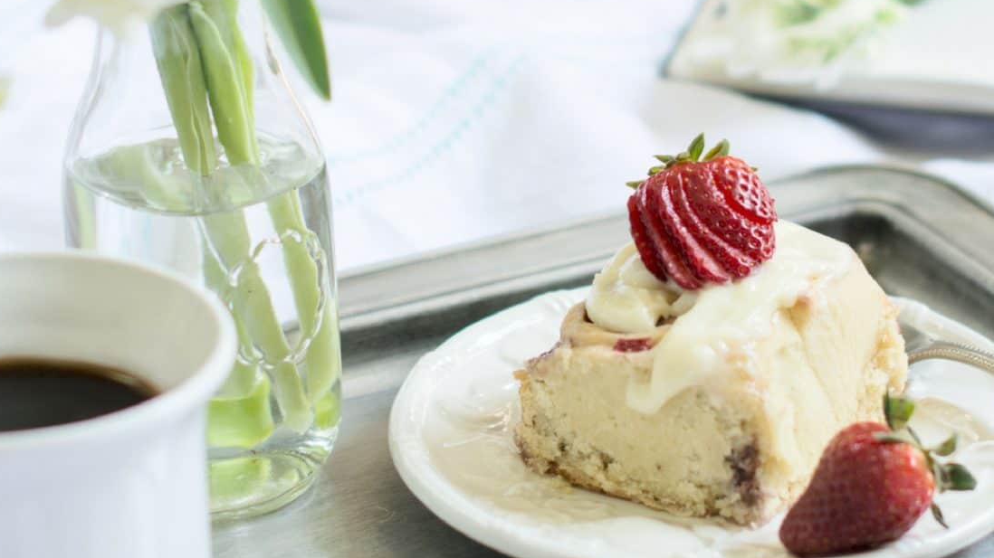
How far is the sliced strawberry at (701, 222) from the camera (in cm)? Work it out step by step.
Endpoints: (698, 134), (697, 291)
Real size ≈ 3.4 cm
Size in the image = √((698 − 697)² + (291 − 134)²) = 157 px
Focal length ≈ 3430 px
Depth = focal length × real size / size in the image = 3430 × 3.4 / 157 = 74.3 cm
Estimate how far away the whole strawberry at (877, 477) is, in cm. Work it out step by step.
Endpoints: (914, 402), (785, 549)
Real size ≈ 3.9 cm
Size in the image = √((914 − 785)² + (549 − 402)²) = 196 px
Depth = focal length × real size / size in the image = 3430 × 3.9 / 196 = 68.2 cm
